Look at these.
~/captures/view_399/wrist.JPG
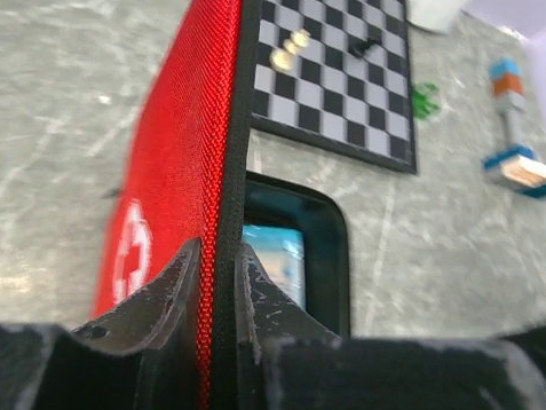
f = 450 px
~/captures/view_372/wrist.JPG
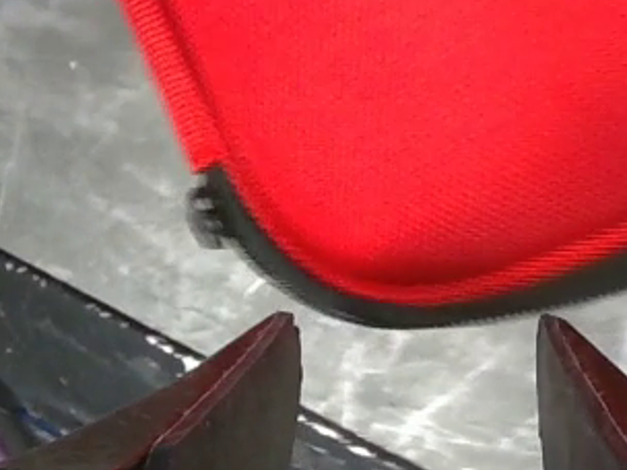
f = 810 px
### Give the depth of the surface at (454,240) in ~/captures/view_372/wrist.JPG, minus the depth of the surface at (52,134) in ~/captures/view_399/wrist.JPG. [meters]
-0.281 m

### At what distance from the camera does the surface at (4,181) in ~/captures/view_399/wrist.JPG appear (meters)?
0.400 m

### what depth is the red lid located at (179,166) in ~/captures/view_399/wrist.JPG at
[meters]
0.168 m

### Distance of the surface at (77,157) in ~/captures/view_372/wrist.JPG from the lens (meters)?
0.304 m

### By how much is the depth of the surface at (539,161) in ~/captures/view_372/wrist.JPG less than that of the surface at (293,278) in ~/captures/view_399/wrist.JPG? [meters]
0.328 m

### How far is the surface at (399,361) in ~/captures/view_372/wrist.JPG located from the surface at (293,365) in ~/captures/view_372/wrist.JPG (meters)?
0.129 m

